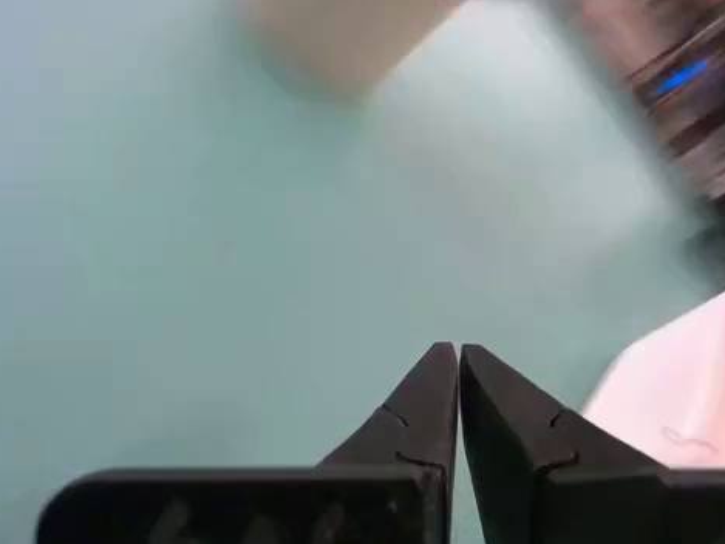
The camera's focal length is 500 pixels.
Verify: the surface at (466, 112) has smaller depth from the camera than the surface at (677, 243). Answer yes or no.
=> Yes
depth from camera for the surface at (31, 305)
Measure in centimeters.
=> Looking through the camera, the surface at (31, 305) is about 15.0 centimeters away.
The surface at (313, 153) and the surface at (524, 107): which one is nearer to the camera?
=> When the surface at (313, 153) and the surface at (524, 107) are compared by distance to the camera, the closer is the surface at (313, 153).
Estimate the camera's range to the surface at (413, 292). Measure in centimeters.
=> The surface at (413, 292) sits 22.8 centimeters from the camera.
